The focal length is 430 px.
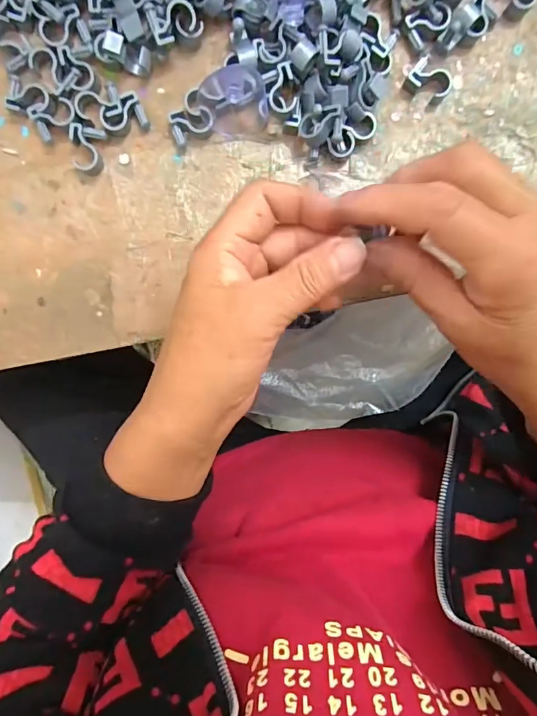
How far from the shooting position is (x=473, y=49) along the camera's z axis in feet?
0.847

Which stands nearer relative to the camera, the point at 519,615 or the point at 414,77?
the point at 519,615

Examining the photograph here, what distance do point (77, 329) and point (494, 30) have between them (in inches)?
12.11

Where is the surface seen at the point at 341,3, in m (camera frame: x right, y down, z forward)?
(0.040, -0.190, 0.236)

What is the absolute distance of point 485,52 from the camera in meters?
0.257

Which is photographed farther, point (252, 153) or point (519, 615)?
point (252, 153)

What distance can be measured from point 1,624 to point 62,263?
0.667 ft

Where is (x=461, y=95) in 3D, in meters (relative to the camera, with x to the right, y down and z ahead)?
(0.116, -0.157, 0.259)

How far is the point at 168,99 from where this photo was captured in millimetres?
260

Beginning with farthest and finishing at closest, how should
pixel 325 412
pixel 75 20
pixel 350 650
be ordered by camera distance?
1. pixel 325 412
2. pixel 75 20
3. pixel 350 650

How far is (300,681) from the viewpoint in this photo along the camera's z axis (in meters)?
0.172

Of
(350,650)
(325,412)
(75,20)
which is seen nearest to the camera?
(350,650)

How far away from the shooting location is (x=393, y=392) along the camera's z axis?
1.368 ft

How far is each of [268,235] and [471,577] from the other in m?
0.208

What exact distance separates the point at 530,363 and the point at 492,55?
0.196 m

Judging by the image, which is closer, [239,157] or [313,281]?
[313,281]

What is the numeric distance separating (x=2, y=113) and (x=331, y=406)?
31.0 cm

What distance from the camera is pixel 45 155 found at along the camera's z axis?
0.262 meters

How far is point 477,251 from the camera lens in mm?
162

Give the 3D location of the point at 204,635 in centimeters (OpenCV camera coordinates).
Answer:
(-3.1, 13.6, 20.7)

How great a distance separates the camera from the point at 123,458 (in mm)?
213

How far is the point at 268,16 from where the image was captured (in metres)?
0.239

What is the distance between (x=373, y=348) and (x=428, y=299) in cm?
27.8
